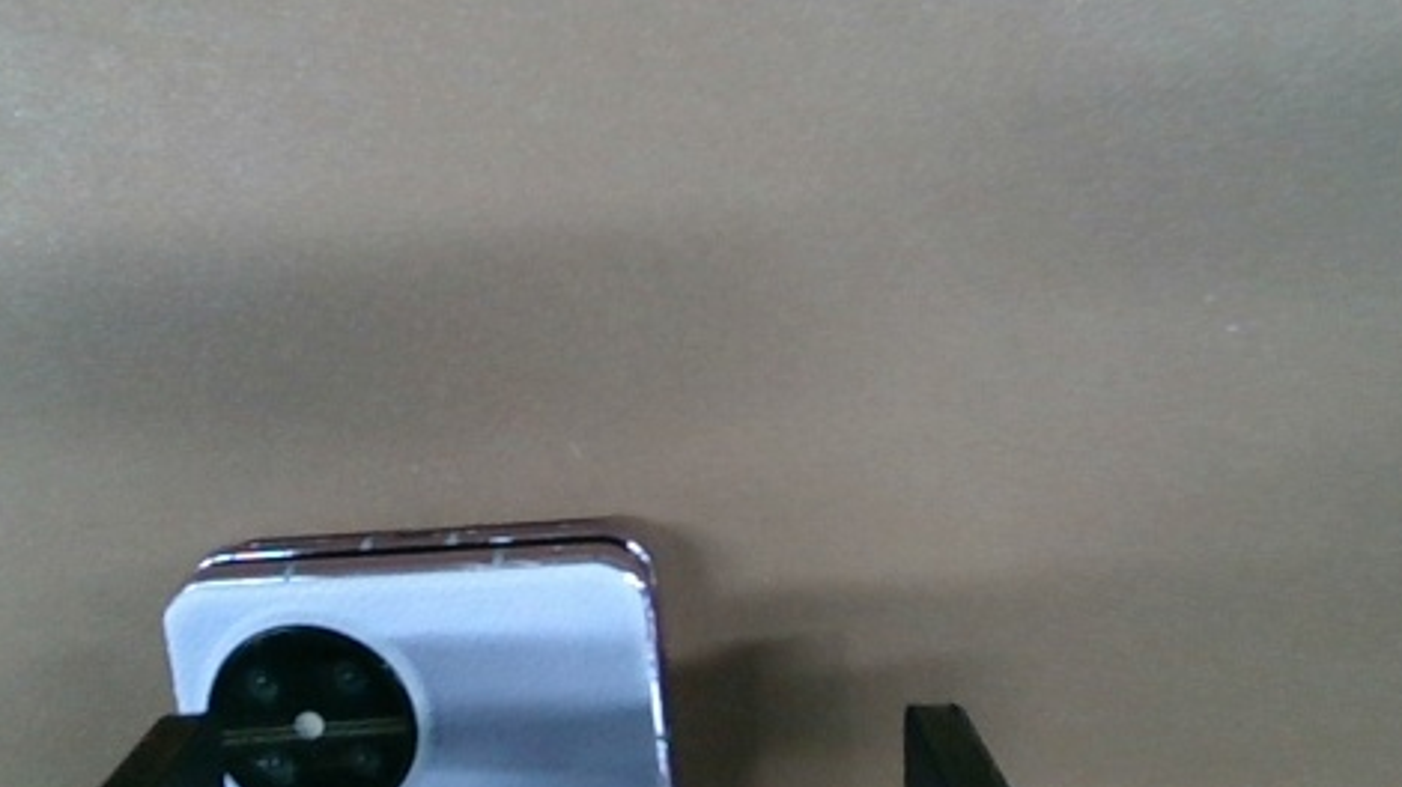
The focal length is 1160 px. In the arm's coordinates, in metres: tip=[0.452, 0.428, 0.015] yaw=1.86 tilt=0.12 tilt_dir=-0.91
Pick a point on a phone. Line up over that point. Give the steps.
Phone: pixel (434, 702)
Spot straight below the gripper: (568, 724)
Error right in the image ≈ -0.020 m
Error up in the image ≈ 0.003 m
Image right, in the arm's axes = (cos(yaw), sin(yaw)) = (cos(1.86), sin(1.86)) = (-0.285, 0.958)
Image up, in the arm's axes = (-sin(yaw), cos(yaw)) = (-0.958, -0.285)
Move = error right * image right + error up * image up = -0.020 * (-0.285, 0.958) + 0.003 * (-0.958, -0.285) = (0.003, -0.020) m
New position = tip + move = (0.452, 0.428) + (0.003, -0.020) = (0.455, 0.408) m
Length of the move = sqrt(0.003^2 + (-0.020)^2) = 0.02022 m
Lined up before the move (within 0.02 m)? 0.02022 >= 0.02, so no
